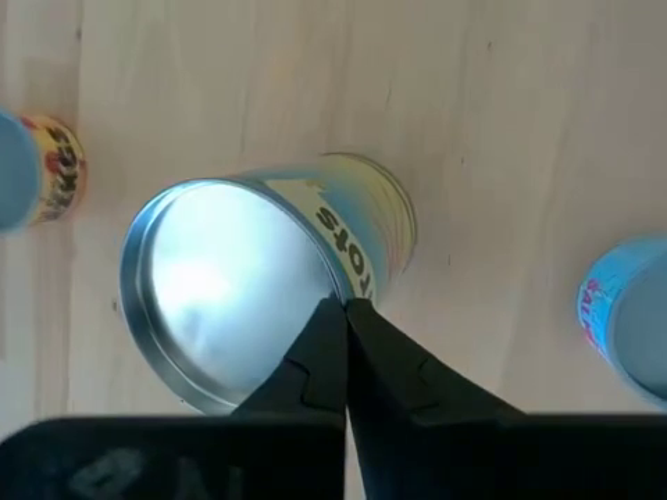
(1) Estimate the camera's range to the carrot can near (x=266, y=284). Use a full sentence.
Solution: The carrot can near (x=266, y=284) appears at a camera distance of 4.6 inches.
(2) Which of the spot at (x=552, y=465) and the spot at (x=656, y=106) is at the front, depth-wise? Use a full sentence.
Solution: Out of the spot at (x=552, y=465) and the spot at (x=656, y=106), closest to the camera is the spot at (x=552, y=465).
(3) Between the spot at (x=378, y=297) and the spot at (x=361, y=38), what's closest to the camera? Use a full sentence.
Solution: Of the spot at (x=378, y=297) and the spot at (x=361, y=38), the shallower in depth is the spot at (x=378, y=297).
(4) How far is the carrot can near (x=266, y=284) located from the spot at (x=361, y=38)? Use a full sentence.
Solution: The spot at (x=361, y=38) lies at a distance from the carrot can near (x=266, y=284) of about 5.5 inches.
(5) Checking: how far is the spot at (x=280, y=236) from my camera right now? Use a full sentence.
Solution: The image puts the spot at (x=280, y=236) at a depth of 4.4 inches.
